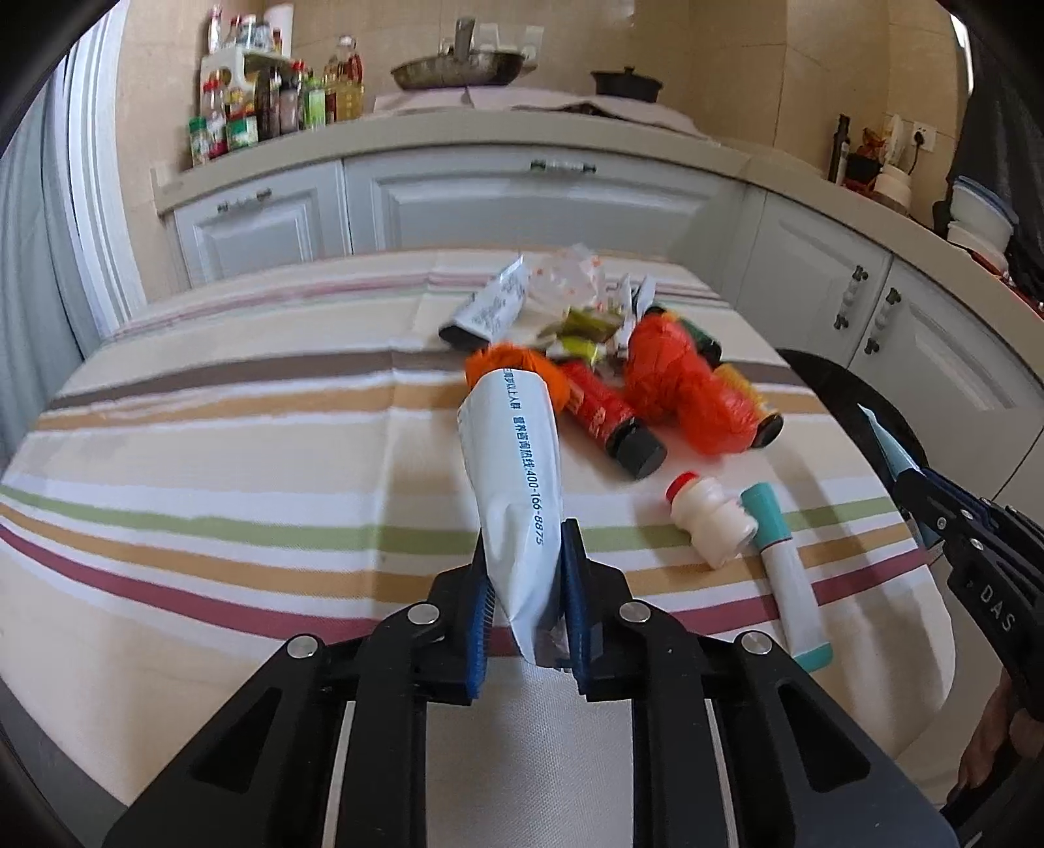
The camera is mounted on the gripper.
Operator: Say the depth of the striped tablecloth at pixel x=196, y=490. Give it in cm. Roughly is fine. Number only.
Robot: 15
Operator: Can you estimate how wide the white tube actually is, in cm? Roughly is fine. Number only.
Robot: 2
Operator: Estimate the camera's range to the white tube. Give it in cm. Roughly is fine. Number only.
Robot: 11
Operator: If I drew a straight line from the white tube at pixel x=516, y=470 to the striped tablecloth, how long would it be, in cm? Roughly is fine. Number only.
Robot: 18
